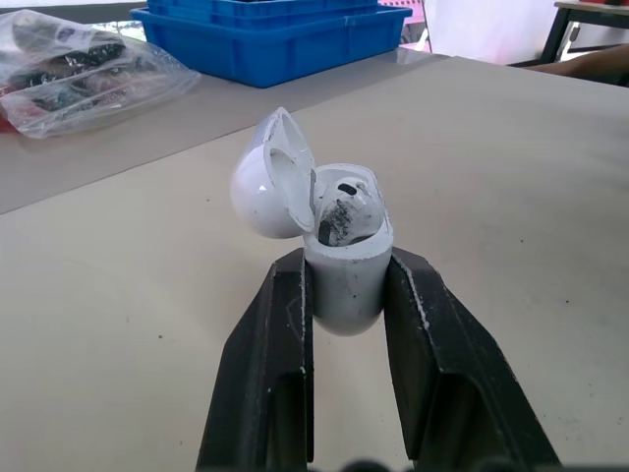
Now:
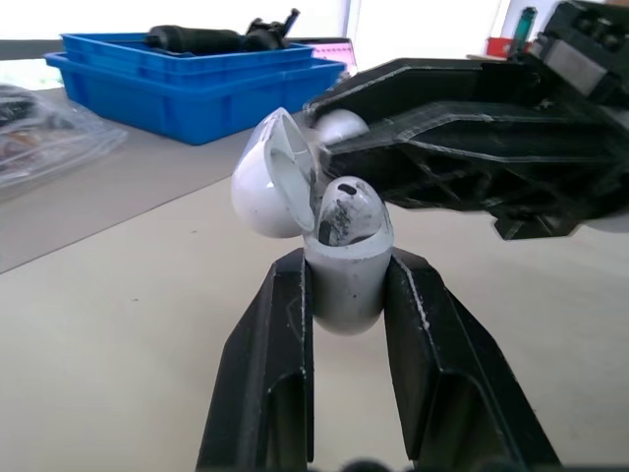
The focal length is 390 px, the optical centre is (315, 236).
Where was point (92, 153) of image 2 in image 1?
[172, 92]
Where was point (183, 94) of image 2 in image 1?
[250, 37]
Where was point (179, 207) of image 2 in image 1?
[246, 135]
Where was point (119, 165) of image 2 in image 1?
[194, 103]
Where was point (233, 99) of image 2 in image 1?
[297, 43]
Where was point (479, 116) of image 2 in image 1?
moved
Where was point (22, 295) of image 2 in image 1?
[120, 192]
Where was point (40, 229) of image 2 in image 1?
[131, 148]
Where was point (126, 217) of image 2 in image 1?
[200, 141]
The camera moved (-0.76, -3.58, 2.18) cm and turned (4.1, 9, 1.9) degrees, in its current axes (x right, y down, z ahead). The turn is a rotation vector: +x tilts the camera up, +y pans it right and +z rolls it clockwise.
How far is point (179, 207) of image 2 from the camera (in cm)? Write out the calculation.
Match in image 1: (246, 135)
Lens distortion: small
With the camera's turn undone = (246, 135) rotated by (-4.1, -9, -1.9) degrees = (179, 164)
Parallax in y = 164 - 207 = -43 px
Pixels from centre = 164 - 236 = -72 px
Depth = (focal length * move down - pixels from centre * move ahead) / parallax = (390 * (-3.58) - (-72) * 2.18) / (-43) = (-1396.2 - (-156.96)) / (-43) = -1239.24 / (-43) = 28.8 cm
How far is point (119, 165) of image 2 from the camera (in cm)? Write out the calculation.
Match in image 1: (194, 103)
Lens distortion: small
With the camera's turn undone = (194, 103) rotated by (-4.1, -9, -1.9) degrees = (122, 131)
Parallax in y = 131 - 165 = -34 px
Pixels from centre = 131 - 236 = -105 px
Depth = (focal length * move down - pixels from centre * move ahead) / parallax = (390 * (-3.58) - (-105) * 2.18) / (-34) = (-1396.2 - (-228.9)) / (-34) = -1167.3 / (-34) = 34.3 cm
